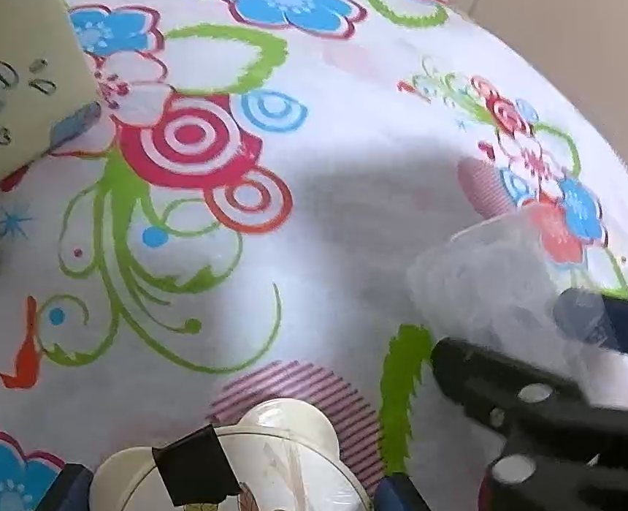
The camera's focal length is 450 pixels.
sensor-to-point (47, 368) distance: 115 mm
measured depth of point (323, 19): 228 mm
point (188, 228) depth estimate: 147 mm
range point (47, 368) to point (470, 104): 223 mm
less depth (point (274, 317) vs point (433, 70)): point (274, 317)
